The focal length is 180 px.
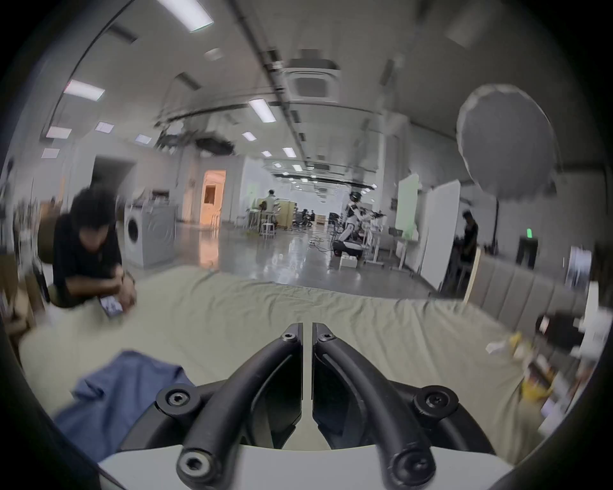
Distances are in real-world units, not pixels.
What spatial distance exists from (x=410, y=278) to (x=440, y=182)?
532.7 cm

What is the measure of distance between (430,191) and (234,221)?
20.768ft

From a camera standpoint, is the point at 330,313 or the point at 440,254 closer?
the point at 330,313

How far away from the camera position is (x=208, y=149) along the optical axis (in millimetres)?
5744

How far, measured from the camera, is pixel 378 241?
13.020 ft

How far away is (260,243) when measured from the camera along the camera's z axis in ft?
15.062

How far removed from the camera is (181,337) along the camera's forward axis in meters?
0.421

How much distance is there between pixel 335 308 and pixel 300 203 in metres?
6.836

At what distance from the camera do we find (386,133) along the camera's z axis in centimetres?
411.0

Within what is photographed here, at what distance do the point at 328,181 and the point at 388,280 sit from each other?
5.363 m

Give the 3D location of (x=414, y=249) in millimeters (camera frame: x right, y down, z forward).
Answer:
(2394, 77, 3578)

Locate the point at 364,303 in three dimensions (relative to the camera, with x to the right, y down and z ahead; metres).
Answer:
(0.298, 0.297, 0.876)

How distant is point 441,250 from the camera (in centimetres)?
248.1

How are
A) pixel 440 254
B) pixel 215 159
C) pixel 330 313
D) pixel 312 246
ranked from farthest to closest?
pixel 215 159 > pixel 312 246 > pixel 440 254 > pixel 330 313

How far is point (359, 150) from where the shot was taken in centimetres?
677.1

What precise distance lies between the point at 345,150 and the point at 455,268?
614.3cm

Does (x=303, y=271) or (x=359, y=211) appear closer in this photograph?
(x=303, y=271)

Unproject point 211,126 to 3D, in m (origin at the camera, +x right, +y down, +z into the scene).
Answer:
(-3.760, -4.737, 5.556)

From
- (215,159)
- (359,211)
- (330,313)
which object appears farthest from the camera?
(215,159)

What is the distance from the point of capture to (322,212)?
728.2 cm

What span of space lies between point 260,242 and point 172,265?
9.224 ft

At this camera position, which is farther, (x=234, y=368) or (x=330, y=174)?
(x=330, y=174)

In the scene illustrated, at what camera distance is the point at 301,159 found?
7.207 m
